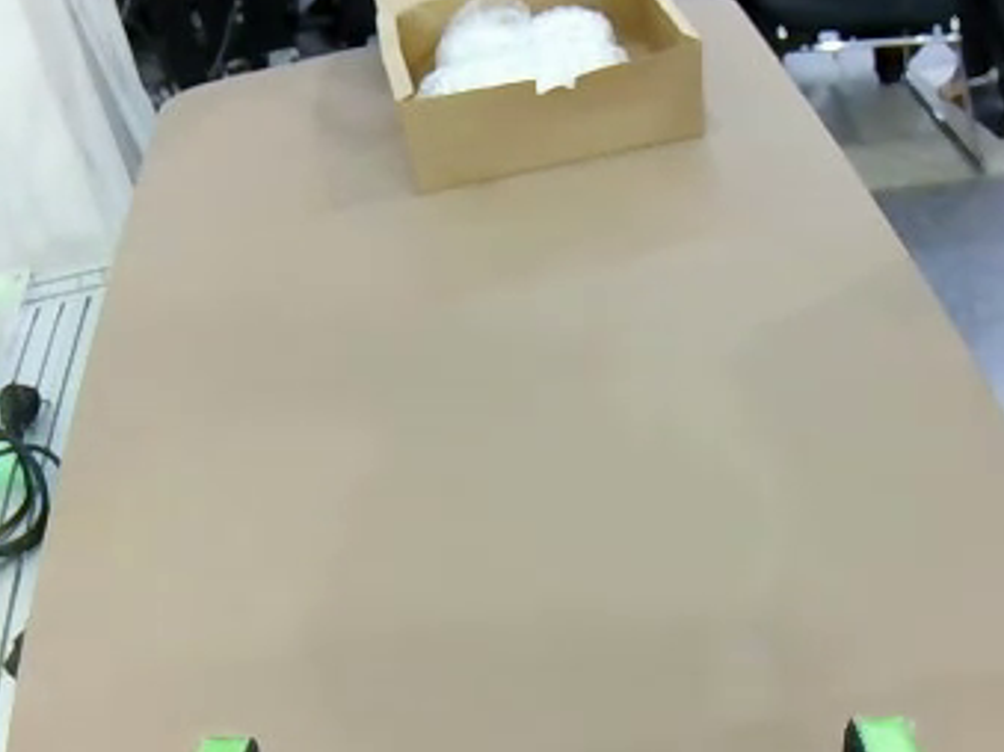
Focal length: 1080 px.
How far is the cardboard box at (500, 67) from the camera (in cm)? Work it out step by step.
Physical span ≈ 23.7 cm
Endpoints: (391, 89), (690, 30)
Span in the image = √((690 - 391)² + (89 - 30)²) = 305 px
Depth = focal length × physical span / span in the image = 1080 × 23.7 / 305 = 83.9 cm
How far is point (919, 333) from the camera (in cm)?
66.4
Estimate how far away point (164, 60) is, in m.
2.406
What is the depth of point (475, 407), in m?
0.665
